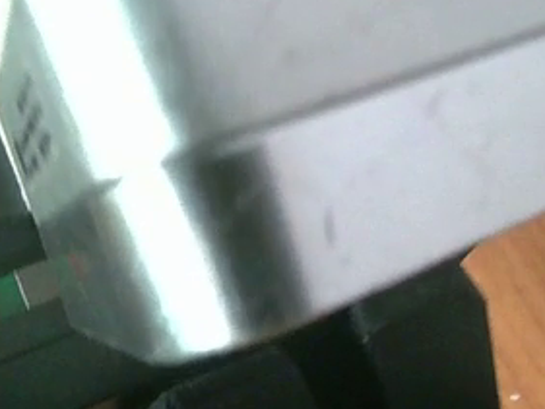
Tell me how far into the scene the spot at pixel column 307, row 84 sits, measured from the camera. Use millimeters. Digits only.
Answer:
38
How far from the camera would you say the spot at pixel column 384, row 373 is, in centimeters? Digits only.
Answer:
9.6
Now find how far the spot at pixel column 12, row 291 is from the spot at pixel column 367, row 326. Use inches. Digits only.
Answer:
1.7
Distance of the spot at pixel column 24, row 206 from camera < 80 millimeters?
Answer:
no
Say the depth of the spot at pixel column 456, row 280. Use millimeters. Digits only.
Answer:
102
